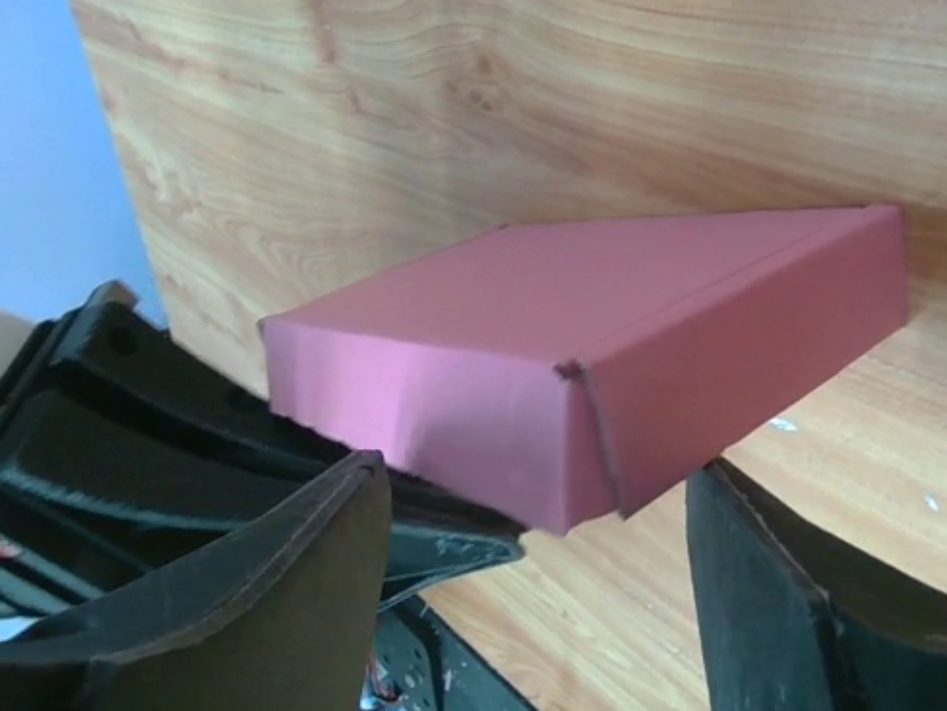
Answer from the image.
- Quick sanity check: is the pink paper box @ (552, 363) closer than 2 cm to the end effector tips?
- no
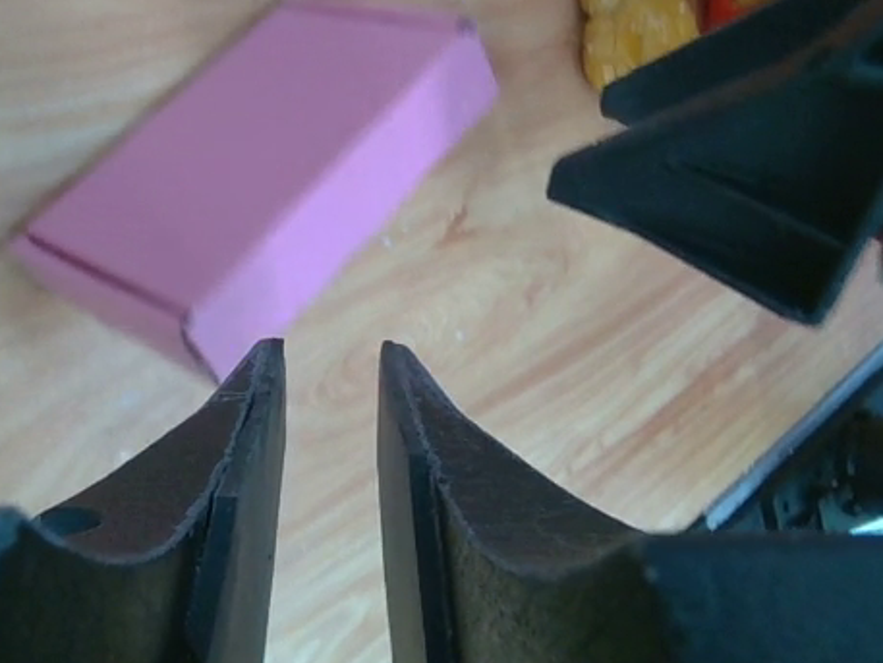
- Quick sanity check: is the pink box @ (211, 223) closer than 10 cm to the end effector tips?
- yes
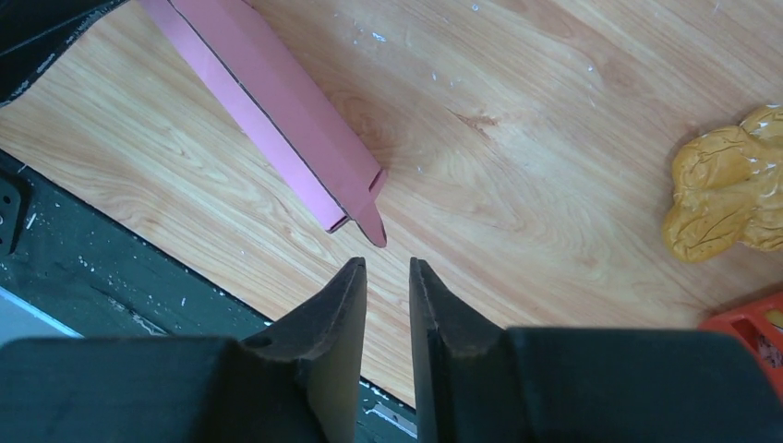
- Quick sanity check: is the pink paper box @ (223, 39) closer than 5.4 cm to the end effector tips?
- no
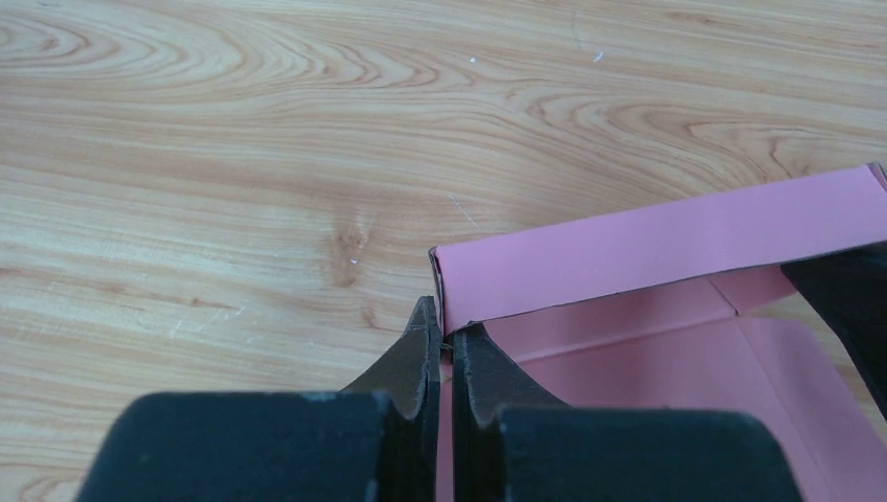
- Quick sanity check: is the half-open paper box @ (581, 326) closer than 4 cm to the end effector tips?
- no
